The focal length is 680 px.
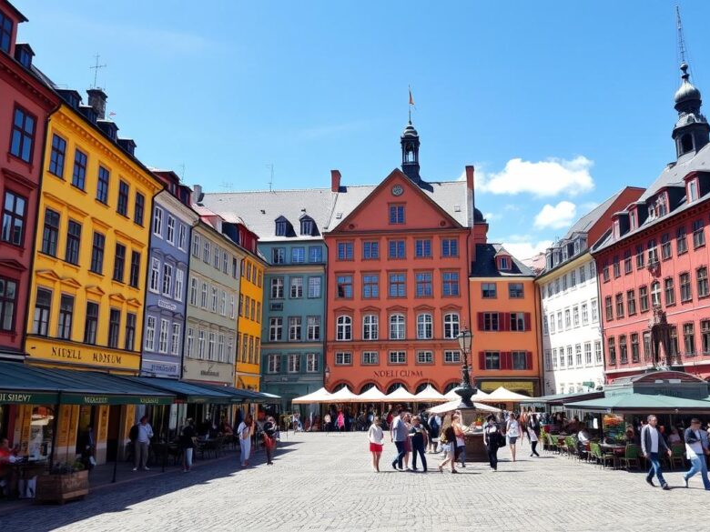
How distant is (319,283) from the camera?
5757 cm

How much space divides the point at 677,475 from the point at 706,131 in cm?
3252

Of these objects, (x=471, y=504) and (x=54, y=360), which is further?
(x=54, y=360)

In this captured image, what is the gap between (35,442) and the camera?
2332 cm

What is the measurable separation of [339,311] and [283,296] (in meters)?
5.07

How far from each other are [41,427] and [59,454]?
1.35 metres

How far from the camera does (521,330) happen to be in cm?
5461

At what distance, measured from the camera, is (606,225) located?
49.0 m

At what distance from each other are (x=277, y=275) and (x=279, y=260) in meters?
1.27

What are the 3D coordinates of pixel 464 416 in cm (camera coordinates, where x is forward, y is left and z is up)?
(2672, -433, -596)

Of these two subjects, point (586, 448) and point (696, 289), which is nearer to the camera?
point (586, 448)

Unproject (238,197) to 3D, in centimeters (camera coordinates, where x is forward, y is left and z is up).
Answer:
(6560, 1106, 648)

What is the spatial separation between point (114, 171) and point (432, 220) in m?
32.3

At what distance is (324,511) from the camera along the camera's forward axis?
13822 millimetres

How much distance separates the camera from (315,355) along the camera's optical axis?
56270mm

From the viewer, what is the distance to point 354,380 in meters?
55.1

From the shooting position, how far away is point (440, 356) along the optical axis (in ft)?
178

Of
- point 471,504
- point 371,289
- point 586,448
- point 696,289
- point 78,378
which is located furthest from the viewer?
point 371,289

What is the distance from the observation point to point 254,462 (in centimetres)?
2695

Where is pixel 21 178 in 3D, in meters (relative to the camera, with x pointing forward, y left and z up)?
(22.32, 10.57, 2.77)

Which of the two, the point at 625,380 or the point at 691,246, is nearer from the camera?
the point at 625,380

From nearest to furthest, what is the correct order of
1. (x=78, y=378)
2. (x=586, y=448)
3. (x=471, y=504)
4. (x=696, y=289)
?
1. (x=471, y=504)
2. (x=78, y=378)
3. (x=586, y=448)
4. (x=696, y=289)

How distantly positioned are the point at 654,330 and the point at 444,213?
2308 cm
